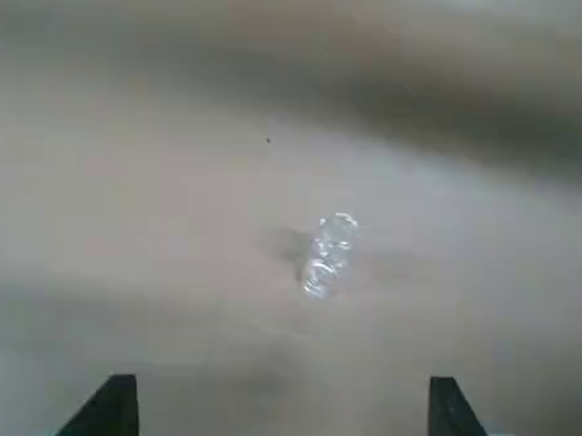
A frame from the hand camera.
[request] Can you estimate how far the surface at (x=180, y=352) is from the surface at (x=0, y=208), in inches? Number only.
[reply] 6.5
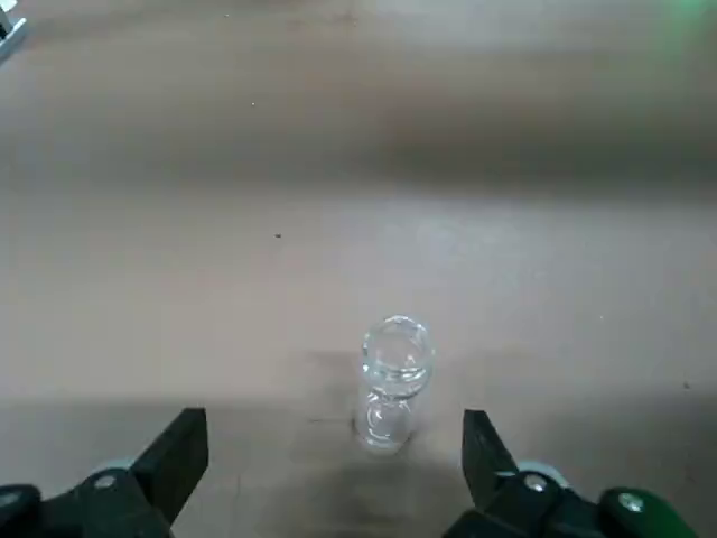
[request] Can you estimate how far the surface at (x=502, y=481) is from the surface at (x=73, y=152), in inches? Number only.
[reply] 13.5
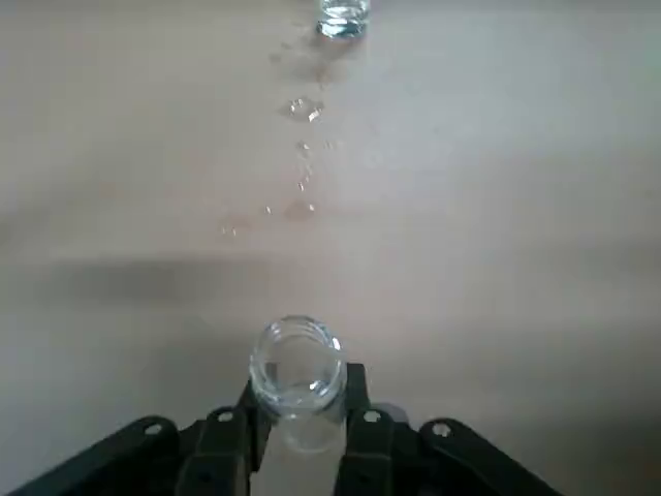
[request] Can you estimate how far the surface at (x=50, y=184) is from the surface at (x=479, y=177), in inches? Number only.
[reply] 14.4
